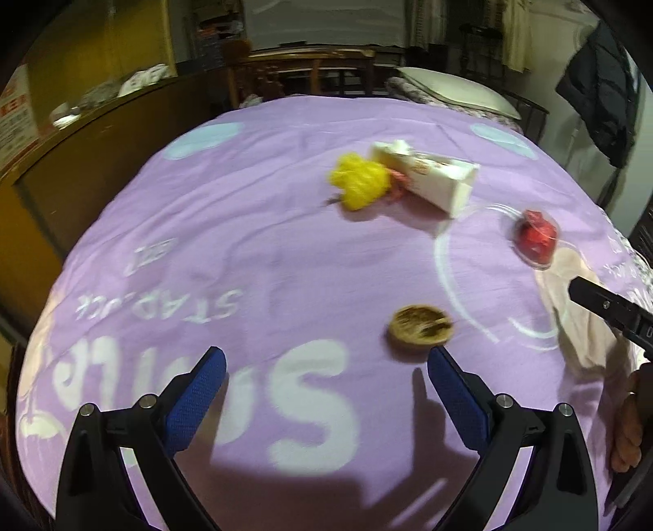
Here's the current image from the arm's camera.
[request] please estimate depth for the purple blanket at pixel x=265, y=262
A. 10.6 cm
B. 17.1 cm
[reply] B
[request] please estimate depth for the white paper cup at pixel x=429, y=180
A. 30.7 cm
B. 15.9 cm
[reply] B
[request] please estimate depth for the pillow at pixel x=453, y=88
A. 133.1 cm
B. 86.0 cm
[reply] B
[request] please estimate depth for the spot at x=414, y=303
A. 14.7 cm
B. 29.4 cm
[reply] A
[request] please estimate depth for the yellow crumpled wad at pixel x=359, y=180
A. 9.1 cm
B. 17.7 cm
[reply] B
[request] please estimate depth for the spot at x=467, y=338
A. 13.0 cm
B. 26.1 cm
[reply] A
